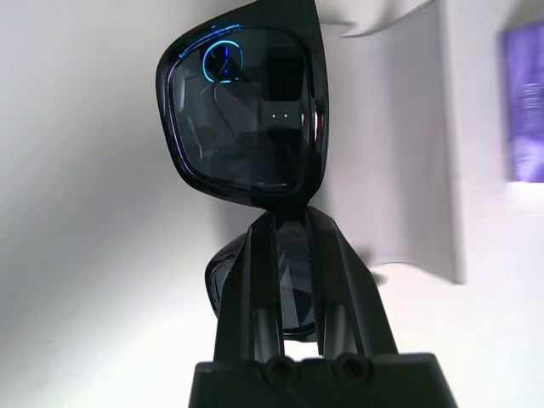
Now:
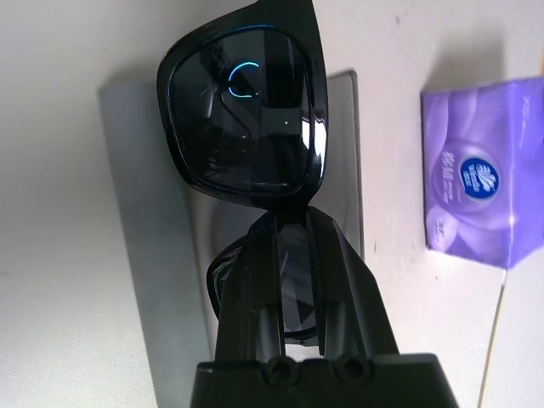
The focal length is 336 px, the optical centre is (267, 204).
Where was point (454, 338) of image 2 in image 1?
[541, 275]
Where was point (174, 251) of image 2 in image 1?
hidden
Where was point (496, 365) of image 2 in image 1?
out of view
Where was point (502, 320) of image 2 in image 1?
out of view
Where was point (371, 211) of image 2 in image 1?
[452, 141]
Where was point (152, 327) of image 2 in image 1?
hidden
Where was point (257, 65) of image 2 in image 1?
moved
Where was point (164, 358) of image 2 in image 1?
hidden
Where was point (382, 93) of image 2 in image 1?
[460, 35]
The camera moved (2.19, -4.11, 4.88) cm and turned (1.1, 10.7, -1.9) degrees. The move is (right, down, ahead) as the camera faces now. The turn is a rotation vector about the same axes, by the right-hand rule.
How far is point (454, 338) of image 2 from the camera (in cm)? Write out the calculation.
Same point in image 1: (541, 275)
Lens distortion: small
Corrected for the turn = (541, 275) rotated by (-1.1, -10.7, 1.9) degrees = (448, 280)
Parallax in y = 280 − 338 = -58 px
Pixels from centre = 280 − 204 = 76 px
Depth = (focal length × move down − pixels from centre × move ahead) / parallax = (336 × (-4.11) − 76 × 4.88) / (-58) = (-1380.96 − 370.88) / (-58) = -1751.84 / (-58) = 30.2 cm
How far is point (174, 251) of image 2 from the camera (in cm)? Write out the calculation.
Same point in image 1: hidden, so can't triangulate
Estimated depth ≈ 14.6 cm
